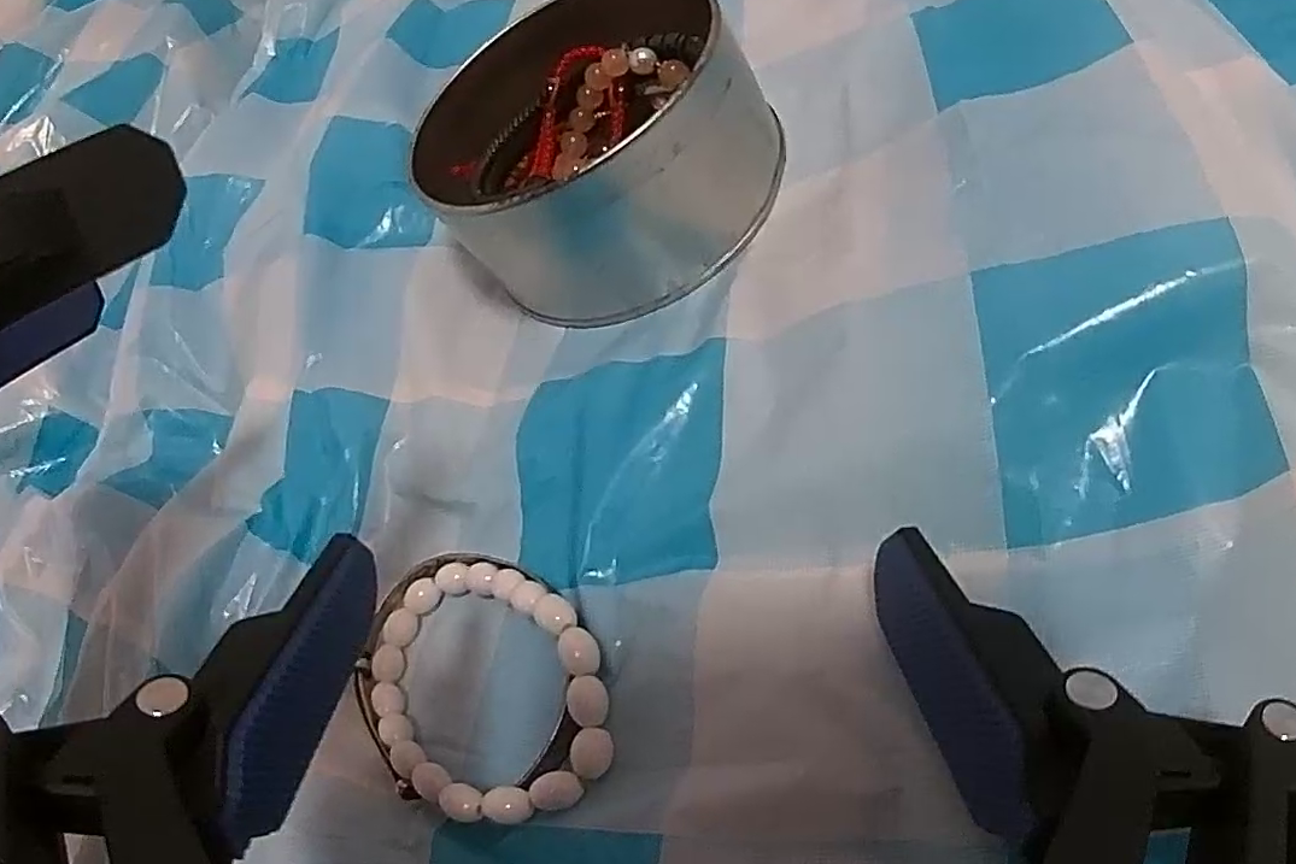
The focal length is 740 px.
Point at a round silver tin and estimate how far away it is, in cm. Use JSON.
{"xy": [598, 247], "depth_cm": 17.1}
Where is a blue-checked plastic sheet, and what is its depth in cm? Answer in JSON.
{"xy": [1167, 269], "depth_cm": 11.0}
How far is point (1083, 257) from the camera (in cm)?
12.0
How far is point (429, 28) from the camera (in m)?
0.312
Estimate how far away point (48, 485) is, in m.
0.272
